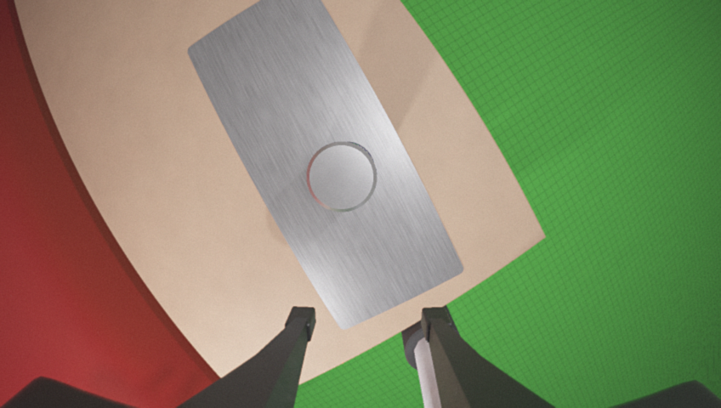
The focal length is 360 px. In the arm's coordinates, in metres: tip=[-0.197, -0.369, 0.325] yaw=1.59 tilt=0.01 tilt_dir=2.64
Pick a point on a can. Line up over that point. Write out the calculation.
Can: pixel (342, 176)
Going straight down, the gripper lands at: (368, 190)
Offset right in the image ≈ -0.026 m
Offset up in the image ≈ 0.031 m
Image right, in the arm's axes = (cos(yaw), sin(yaw)) = (cos(1.59), sin(1.59)) = (-0.019, 1.000)
Image up, in the arm's axes = (-sin(yaw), cos(yaw)) = (-1.000, -0.019)
Move = offset right * image right + offset up * image up = -0.026 * (-0.019, 1.000) + 0.031 * (-1.000, -0.019) = (-0.031, -0.027) m
New position = tip + move = (-0.197, -0.369) + (-0.031, -0.027) = (-0.228, -0.396) m
Distance to move = sqrt((-0.031)^2 + (-0.027)^2) = 0.041 m
Lined up already (within 0.02 m)? 0.041 >= 0.02, so no
